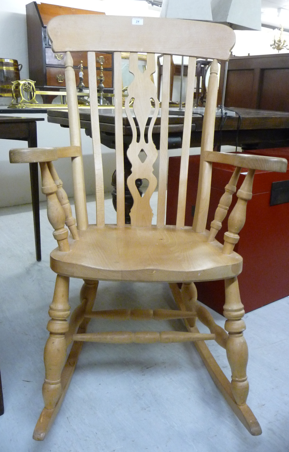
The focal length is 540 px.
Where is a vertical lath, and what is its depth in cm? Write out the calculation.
Location: (76, 143)
Edges: (68, 52), (82, 229)
Size in pixels = sqrt((82 - 68)**2 + (229 - 52)**2) = 178 px
Actual size ~ 54.1 cm
Distance from the camera = focal length * actual size / size in pixels = 540 * 54.1 / 178 = 164.1 cm
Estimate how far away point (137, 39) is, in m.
1.653
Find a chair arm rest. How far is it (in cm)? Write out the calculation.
Location: (42, 154)
Edges: (9, 157), (80, 150)
Size in pixels = sqrt((80 - 9)**2 + (157 - 150)**2) = 71 px
Actual size ~ 17.9 cm
Distance from the camera = focal length * actual size / size in pixels = 540 * 17.9 / 71 = 136.1 cm
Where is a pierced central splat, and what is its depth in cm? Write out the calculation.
Location: (139, 142)
Edges: (136, 54), (141, 225)
Size in pixels = sqrt((141 - 136)**2 + (225 - 54)**2) = 171 px
Actual size ~ 54.6 cm
Distance from the camera = focal length * actual size / size in pixels = 540 * 54.6 / 171 = 172.4 cm
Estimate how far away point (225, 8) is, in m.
2.234
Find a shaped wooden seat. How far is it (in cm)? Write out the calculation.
Location: (153, 253)
Edges: (51, 253), (241, 258)
Size in pixels = sqrt((241 - 51)**2 + (258 - 253)**2) = 190 px
Actual size ~ 51.0 cm
Distance from the camera = focal length * actual size / size in pixels = 540 * 51.0 / 190 = 144.9 cm
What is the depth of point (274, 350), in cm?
178.3
